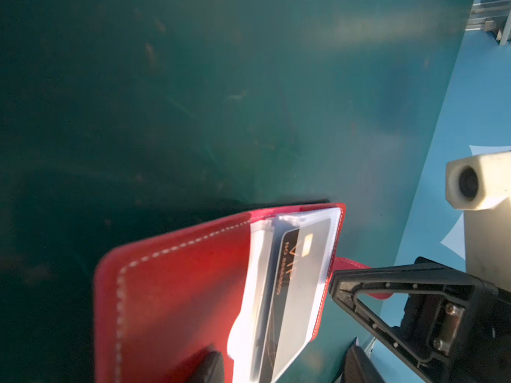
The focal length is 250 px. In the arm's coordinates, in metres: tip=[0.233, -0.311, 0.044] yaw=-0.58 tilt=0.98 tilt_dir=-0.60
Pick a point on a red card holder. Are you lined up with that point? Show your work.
Red card holder: at (167, 281)
Going straight down, the gripper lands at: (242, 318)
Error right in the picture ≈ -0.024 m
Error up in the picture ≈ 0.038 m
Picture right, in the arm's axes = (cos(yaw), sin(yaw)) = (cos(-0.58), sin(-0.58)) = (0.836, -0.548)
Picture up, in the arm's axes = (-sin(yaw), cos(yaw)) = (0.548, 0.836)
Move = error right × picture right + error up × picture up = -0.024 × (0.836, -0.548) + 0.038 × (0.548, 0.836) = (0.001, 0.045) m
Target = tip + move = (0.233, -0.311) + (0.001, 0.045) = (0.234, -0.266) m
Distance to move = √(0.001² + 0.045²) = 0.045 m
Lined up (within 0.02 m)? 0.045 ≥ 0.02, so no
